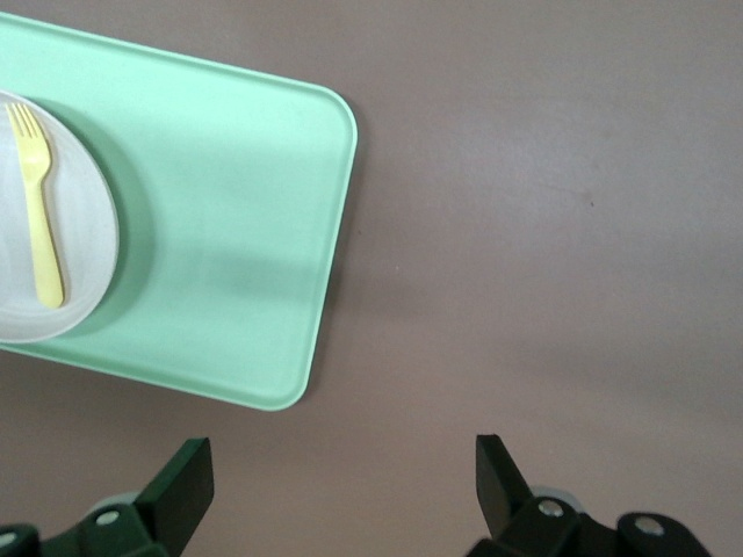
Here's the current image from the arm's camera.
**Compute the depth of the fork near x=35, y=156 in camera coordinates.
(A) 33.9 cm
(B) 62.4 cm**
A

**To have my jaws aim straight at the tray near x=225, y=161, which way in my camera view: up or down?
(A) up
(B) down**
A

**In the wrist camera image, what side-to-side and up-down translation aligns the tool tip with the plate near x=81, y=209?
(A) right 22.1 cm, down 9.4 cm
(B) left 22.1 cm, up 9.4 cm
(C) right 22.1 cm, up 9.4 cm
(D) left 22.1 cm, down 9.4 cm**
B

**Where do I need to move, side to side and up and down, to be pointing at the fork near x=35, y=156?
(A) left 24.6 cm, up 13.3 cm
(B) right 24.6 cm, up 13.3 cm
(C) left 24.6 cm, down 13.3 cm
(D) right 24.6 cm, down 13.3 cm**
A

